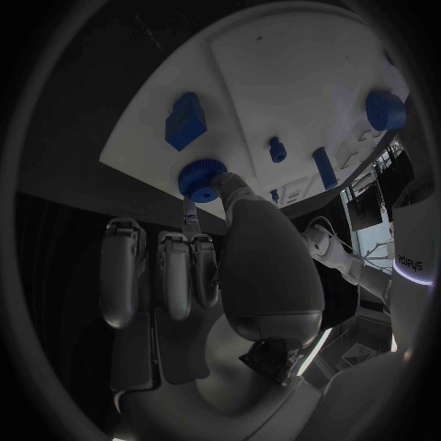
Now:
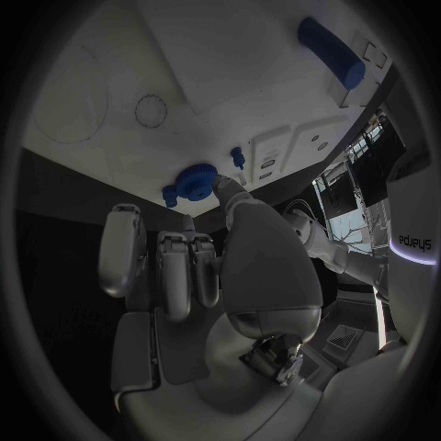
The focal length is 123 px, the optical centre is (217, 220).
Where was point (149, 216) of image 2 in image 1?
[207, 223]
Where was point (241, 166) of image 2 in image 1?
[276, 201]
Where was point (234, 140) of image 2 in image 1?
[274, 187]
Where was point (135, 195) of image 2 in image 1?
[207, 212]
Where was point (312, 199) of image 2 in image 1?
[338, 210]
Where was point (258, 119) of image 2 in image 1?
[288, 177]
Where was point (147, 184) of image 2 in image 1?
[218, 207]
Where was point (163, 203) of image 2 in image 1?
[221, 216]
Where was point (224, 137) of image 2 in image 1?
[268, 186]
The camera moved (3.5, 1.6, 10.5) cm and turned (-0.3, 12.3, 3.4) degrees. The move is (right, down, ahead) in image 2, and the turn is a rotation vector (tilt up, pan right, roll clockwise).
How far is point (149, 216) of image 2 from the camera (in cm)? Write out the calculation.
In image 1: (207, 223)
Lens distortion: too large to triangulate
Depth by eye ≈ 22.4 cm
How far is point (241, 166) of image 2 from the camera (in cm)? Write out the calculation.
In image 1: (276, 201)
Lens distortion: too large to triangulate
Depth by eye ≈ 14.1 cm
